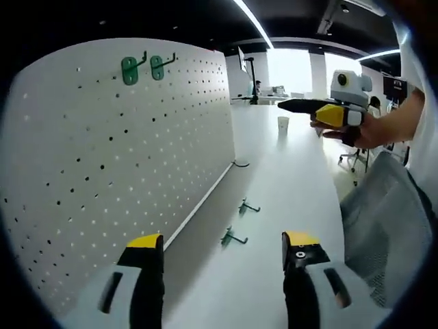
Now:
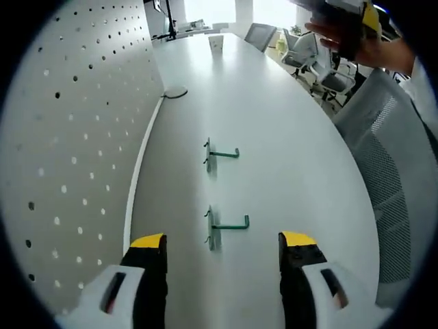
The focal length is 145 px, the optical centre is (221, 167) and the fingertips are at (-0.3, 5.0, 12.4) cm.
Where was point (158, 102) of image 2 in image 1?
[228, 166]
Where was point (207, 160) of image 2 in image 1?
[241, 207]
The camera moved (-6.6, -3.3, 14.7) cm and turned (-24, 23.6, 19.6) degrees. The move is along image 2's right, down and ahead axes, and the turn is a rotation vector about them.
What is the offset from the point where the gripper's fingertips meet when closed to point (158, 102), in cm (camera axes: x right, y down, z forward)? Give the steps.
In image 1: (228, 166)
Lens distortion: too large to triangulate
Depth by eye: about 26.2 cm
Right of the camera: about -13.2 cm
Down from the camera: about -13.7 cm
From the fingertips = (right, down, depth) - fingertips = (-13.2, -13.7, 26.2) - (-0.3, 5.0, 12.4) = (-12.9, -18.7, 13.8) cm
Between the fingers? no
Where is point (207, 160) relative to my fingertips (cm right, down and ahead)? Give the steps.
In image 1: (241, 207)
Lens distortion: too large to triangulate
Depth by eye: about 17.0 cm
Right of the camera = (x - centre x) * depth / focal length = (207 - 221) * 17.0 / 145 = -1.6 cm
Down from the camera = (y - centre y) * depth / focal length = (160 - 167) * 17.0 / 145 = -0.8 cm
From the fingertips = (right, down, depth) - fingertips = (-1.6, -0.8, 17.0) - (-0.3, 5.0, 12.4) = (-1.3, -5.8, 4.6) cm
Between the fingers? no
